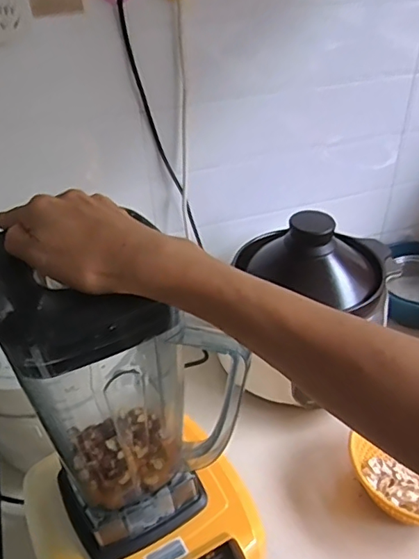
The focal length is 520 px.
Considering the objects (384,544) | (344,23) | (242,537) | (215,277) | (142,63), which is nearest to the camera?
(215,277)

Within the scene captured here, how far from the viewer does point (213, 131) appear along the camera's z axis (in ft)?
3.51

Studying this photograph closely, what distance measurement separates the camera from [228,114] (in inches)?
41.45

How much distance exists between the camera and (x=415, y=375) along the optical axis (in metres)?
0.25

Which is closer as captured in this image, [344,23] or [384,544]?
[384,544]

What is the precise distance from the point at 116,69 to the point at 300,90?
15.82 inches

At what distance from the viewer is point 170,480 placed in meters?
0.47

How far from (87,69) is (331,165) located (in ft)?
1.65

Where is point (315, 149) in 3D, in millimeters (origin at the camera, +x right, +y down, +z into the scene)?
(209, -251, 1024)

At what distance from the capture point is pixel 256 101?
1.03m

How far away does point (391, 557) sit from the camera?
62.6cm

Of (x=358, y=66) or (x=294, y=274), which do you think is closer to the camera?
(x=294, y=274)

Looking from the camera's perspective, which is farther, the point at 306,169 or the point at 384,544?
the point at 306,169

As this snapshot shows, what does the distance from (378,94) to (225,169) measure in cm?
33.4

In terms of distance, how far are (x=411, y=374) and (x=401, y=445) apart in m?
0.04

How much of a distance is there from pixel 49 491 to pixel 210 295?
1.190 feet

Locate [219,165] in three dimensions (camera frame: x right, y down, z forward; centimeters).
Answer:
(2.3, -23.3, 109.7)

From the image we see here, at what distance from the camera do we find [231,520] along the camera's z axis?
0.50 m

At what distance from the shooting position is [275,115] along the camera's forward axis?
102.7 cm

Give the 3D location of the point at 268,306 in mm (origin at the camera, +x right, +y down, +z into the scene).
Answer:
(32, 15, 272)

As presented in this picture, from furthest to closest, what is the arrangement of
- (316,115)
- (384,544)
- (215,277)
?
(316,115)
(384,544)
(215,277)

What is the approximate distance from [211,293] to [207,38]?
83.8 cm

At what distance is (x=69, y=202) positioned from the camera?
0.33m
